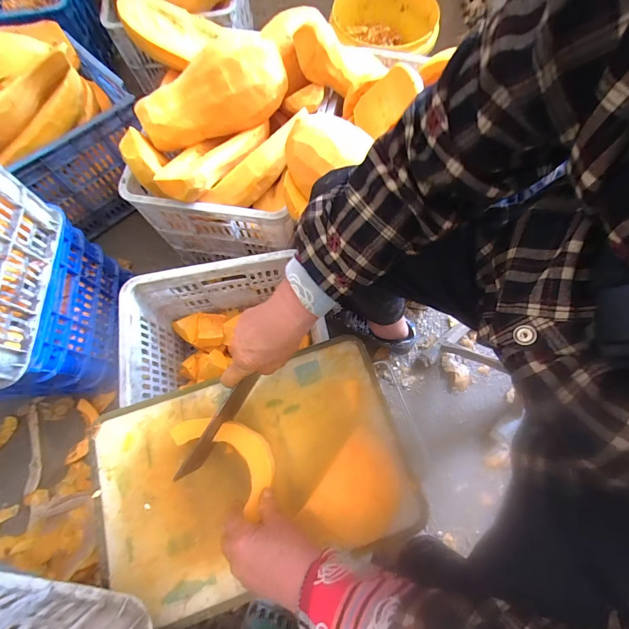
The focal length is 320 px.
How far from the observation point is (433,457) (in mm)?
745

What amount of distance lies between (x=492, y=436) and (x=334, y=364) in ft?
1.592

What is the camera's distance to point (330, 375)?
0.511 metres

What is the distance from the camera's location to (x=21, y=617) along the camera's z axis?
12.54 inches

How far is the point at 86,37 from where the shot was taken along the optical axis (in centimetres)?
105.2

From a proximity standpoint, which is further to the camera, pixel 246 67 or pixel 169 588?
pixel 246 67

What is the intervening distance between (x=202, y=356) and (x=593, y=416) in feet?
2.277

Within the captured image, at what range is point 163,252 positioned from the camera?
1056 mm

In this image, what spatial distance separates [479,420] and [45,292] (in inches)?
37.12

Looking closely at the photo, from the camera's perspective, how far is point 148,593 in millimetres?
423

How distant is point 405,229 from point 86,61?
3.396 feet

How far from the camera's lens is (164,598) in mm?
420

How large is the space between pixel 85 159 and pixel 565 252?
1002mm

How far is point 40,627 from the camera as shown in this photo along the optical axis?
30.9 cm

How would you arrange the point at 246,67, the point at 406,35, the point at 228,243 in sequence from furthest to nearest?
1. the point at 406,35
2. the point at 228,243
3. the point at 246,67

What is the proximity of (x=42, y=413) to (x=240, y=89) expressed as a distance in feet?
2.885

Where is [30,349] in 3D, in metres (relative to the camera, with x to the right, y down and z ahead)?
(-0.481, 0.060, 0.537)

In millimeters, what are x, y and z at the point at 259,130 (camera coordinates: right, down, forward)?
(-116, -388, 671)

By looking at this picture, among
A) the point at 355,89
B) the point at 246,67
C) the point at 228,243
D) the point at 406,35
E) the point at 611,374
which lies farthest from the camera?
the point at 406,35

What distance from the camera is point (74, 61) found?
85.8 cm

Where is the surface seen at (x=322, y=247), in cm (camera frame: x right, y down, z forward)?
(0.9, -7.1, 33.8)

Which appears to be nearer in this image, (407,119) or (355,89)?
(407,119)

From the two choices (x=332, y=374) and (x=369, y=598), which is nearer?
(x=369, y=598)
